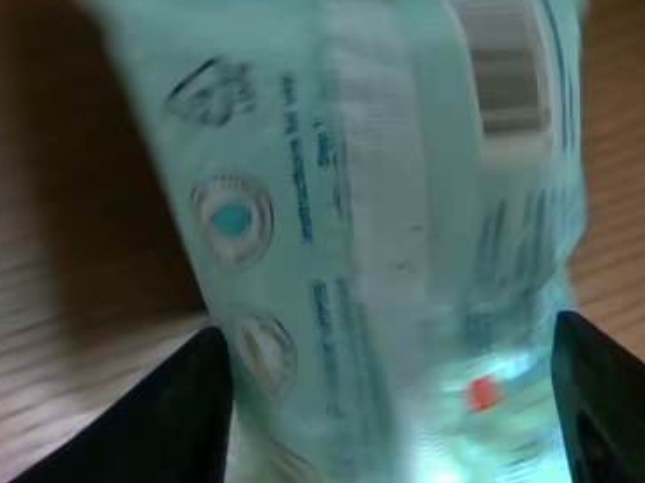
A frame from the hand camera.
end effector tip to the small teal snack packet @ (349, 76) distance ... 4.9 cm
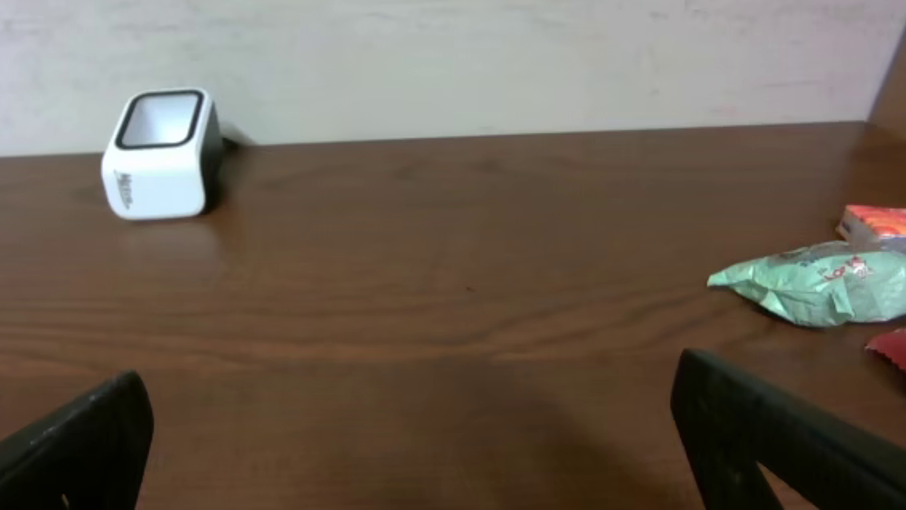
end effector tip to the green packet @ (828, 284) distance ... 33.5 cm
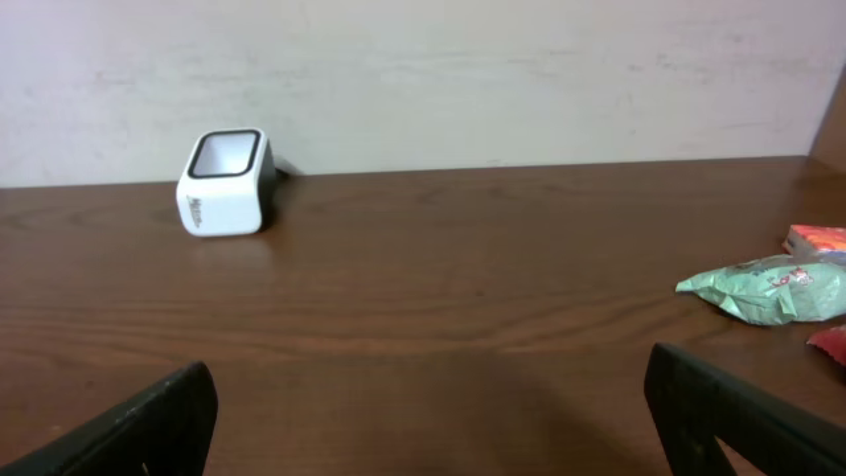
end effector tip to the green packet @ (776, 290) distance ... 33.5 cm
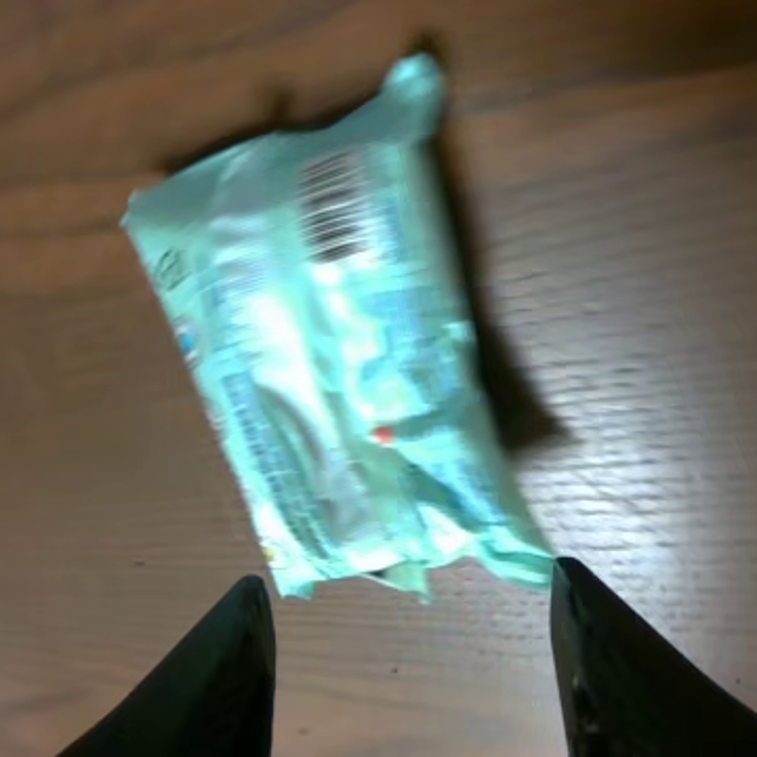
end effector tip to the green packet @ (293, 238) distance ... 8.5 cm
